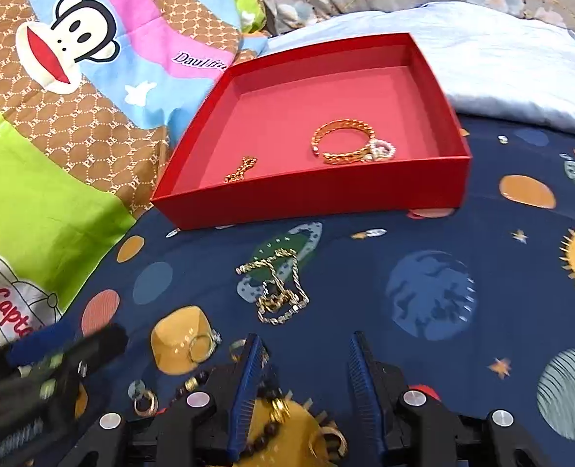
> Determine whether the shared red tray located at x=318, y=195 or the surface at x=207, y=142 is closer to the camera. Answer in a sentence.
Measured from the camera, the closer of the shared red tray located at x=318, y=195 and the surface at x=207, y=142 is the shared red tray located at x=318, y=195.
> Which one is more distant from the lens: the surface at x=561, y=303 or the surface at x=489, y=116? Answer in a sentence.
Comparing the surface at x=489, y=116 and the surface at x=561, y=303, the more distant object is the surface at x=489, y=116.
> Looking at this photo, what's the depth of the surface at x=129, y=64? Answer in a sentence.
The distance between the camera and the surface at x=129, y=64 comes out to 16.4 inches.
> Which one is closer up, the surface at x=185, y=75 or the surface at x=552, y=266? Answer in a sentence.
The nearer to the camera, of the surface at x=185, y=75 and the surface at x=552, y=266, is the surface at x=552, y=266.
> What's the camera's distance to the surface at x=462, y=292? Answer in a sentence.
Along the camera's viewing axis, the surface at x=462, y=292 is 5.6 inches out.
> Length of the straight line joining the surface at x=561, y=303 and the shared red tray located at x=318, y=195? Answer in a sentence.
The shared red tray located at x=318, y=195 lies at a distance from the surface at x=561, y=303 of about 6.8 inches.
